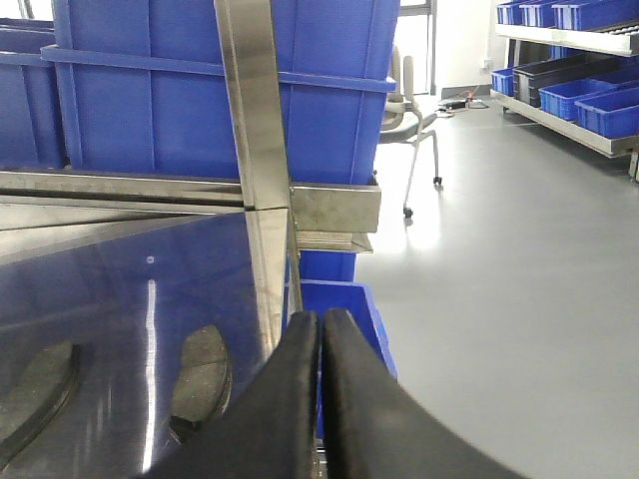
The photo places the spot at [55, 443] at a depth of 31.8 centimetres.
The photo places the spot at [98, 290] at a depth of 49.0 centimetres.
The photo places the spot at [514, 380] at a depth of 193.3 centimetres.
